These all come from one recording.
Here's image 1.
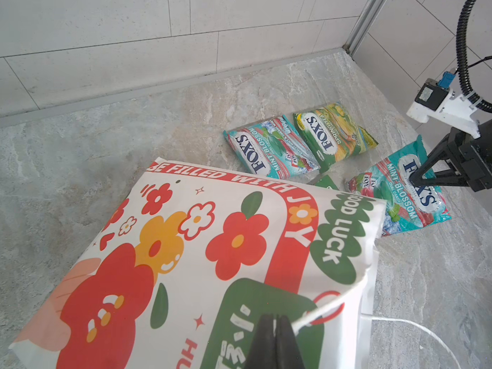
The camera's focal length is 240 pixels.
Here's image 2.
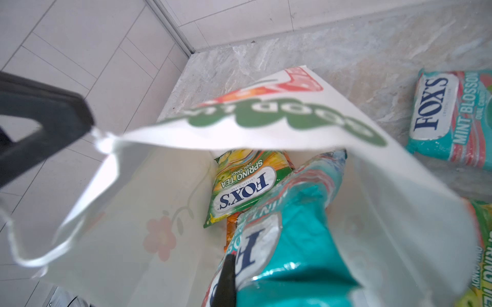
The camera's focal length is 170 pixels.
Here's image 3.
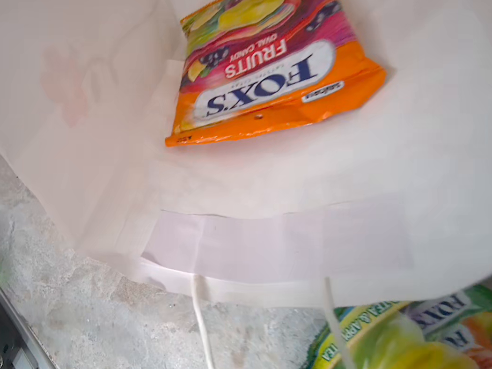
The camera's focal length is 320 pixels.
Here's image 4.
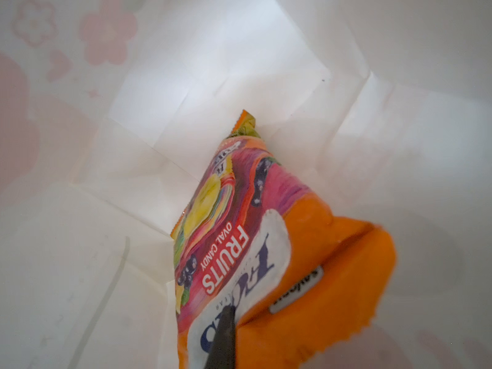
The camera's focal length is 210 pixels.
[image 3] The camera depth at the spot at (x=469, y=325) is 19 centimeters.
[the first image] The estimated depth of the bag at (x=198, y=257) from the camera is 18 centimeters.
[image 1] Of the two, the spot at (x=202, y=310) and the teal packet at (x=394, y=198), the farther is the teal packet at (x=394, y=198).
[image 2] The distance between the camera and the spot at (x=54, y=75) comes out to 43 centimeters.
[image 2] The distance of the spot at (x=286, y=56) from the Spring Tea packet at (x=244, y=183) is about 33 centimeters.
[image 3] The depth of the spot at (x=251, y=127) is 22 centimeters.
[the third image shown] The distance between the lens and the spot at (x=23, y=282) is 32 centimeters.
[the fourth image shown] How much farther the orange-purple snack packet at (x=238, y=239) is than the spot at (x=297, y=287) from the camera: 3 centimeters.
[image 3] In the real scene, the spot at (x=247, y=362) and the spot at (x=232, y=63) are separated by 21 centimeters, point to point.
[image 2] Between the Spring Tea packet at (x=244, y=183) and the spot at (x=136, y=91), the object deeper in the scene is the spot at (x=136, y=91).
